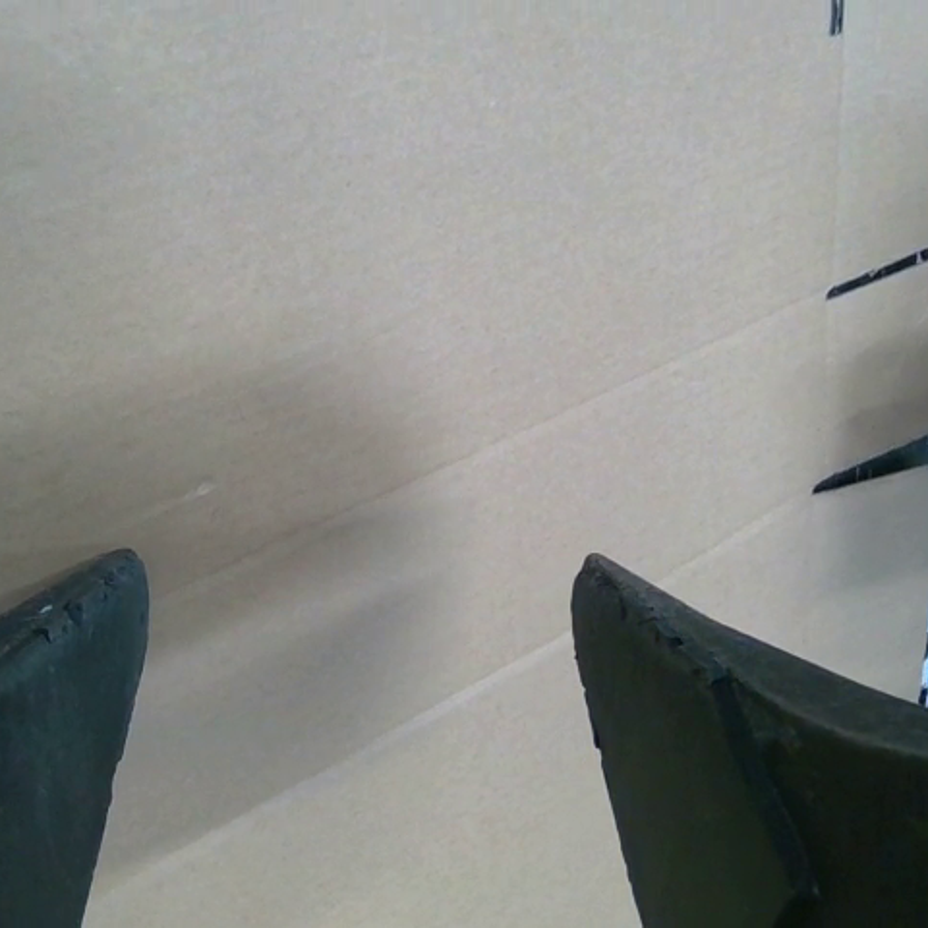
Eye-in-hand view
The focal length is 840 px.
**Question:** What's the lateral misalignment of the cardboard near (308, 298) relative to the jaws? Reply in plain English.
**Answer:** I'd say 0.8 centimeters left.

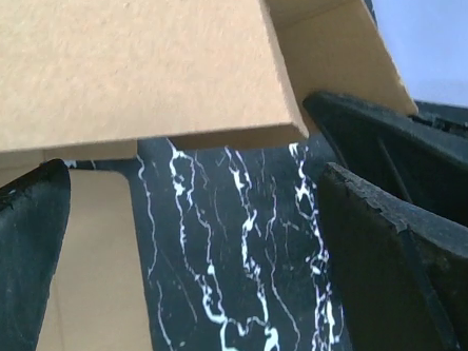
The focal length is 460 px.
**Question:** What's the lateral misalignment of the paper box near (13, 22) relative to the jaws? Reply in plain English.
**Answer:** I'd say 3.3 centimeters left.

